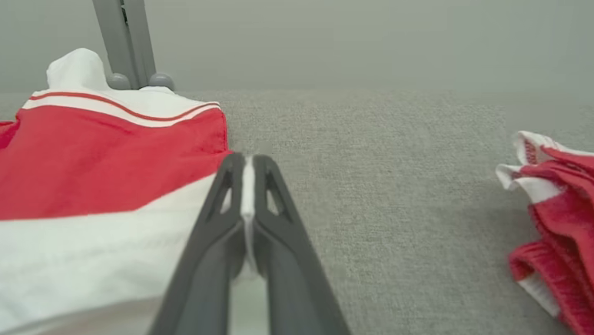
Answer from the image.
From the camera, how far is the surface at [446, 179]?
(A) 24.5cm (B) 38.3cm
A
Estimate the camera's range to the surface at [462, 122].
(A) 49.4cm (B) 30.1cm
B
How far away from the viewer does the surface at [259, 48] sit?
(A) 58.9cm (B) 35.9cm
A
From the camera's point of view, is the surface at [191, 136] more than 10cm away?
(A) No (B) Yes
B
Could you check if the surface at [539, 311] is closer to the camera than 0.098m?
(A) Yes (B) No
B
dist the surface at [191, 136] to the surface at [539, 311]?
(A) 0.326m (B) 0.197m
B
